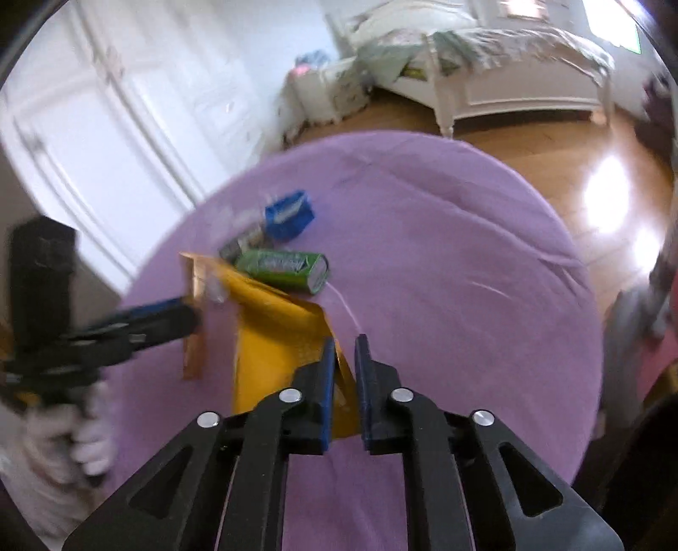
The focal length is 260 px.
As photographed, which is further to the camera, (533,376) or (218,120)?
(218,120)

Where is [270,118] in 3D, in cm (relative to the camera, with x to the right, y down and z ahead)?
(-59.5, -142.0, 187.0)

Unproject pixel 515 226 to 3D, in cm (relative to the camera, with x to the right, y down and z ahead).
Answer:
(12.7, -4.1, 15.6)

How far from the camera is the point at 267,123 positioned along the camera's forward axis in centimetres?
173.3

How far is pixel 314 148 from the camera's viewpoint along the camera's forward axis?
0.359 meters

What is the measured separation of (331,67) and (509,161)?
184.3 centimetres

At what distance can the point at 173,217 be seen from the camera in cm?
62.0

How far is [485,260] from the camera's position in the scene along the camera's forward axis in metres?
0.153

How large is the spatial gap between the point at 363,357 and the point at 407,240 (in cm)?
11.7

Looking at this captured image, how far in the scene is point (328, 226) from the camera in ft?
0.776

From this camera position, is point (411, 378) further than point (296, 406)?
Yes

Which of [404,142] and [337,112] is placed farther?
[337,112]

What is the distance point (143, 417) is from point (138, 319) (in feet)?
0.513

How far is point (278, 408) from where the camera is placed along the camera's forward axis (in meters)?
0.071

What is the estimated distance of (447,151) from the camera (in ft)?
0.786

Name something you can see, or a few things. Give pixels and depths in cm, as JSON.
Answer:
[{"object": "purple worktop", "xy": [445, 275], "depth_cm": 16.0}, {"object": "yellow envelope", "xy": [276, 339], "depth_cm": 15.2}, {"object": "green gum pack", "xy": [282, 264], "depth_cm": 19.2}]

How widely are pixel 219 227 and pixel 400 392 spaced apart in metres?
0.322

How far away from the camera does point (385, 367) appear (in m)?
0.096
